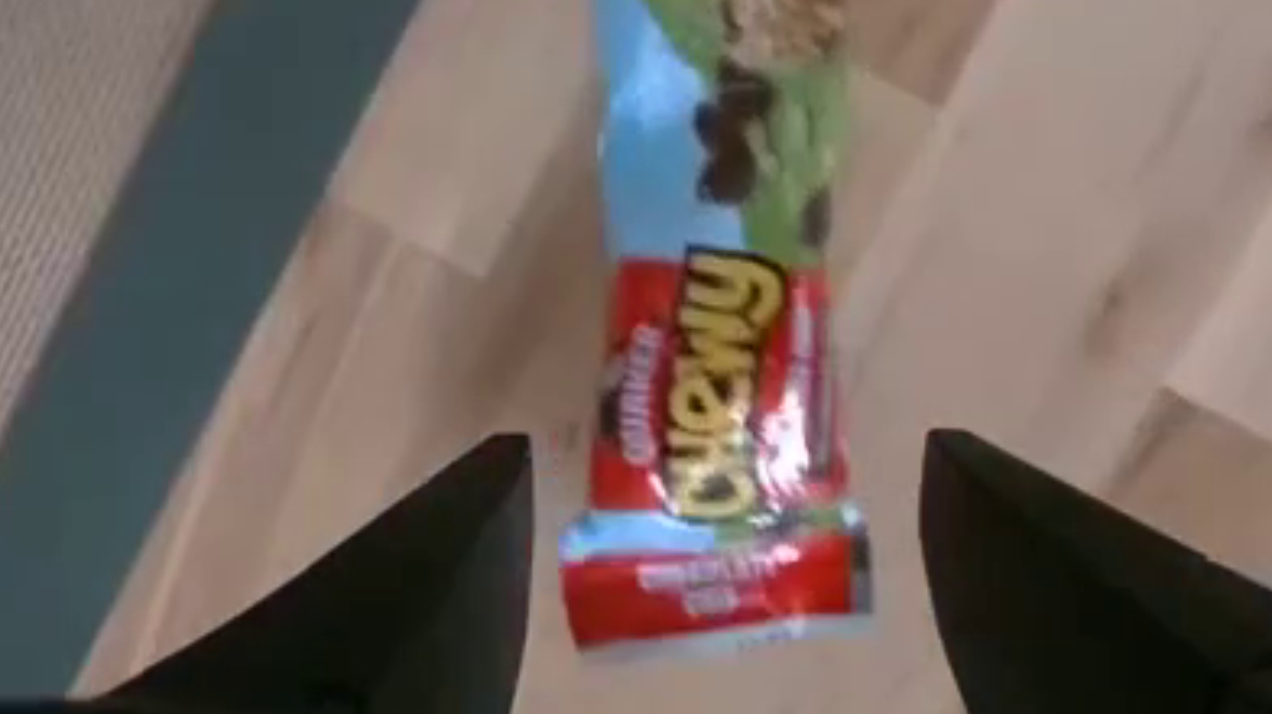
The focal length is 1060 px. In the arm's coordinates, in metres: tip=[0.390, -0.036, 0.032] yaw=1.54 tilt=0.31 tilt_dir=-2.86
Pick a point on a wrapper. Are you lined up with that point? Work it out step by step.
Wrapper: pixel (715, 550)
Spot straight below the gripper: (727, 438)
Error right in the image ≈ -0.002 m
Error up in the image ≈ -0.014 m
Image right, in the arm's axes = (cos(yaw), sin(yaw)) = (cos(1.54), sin(1.54)) = (0.031, 1.000)
Image up, in the arm's axes = (-sin(yaw), cos(yaw)) = (-1.000, 0.031)
Move = error right · image right + error up · image up = -0.002 · (0.031, 1.000) + (-0.014) · (-1.000, 0.031) = (0.014, -0.002) m
New position = tip + move = (0.390, -0.036) + (0.014, -0.002) = (0.404, -0.038) m
Distance to move = √(0.014² + (-0.002)²) = 0.014 m
Lined up (within 0.02 m)? 0.014 < 0.02, so yes
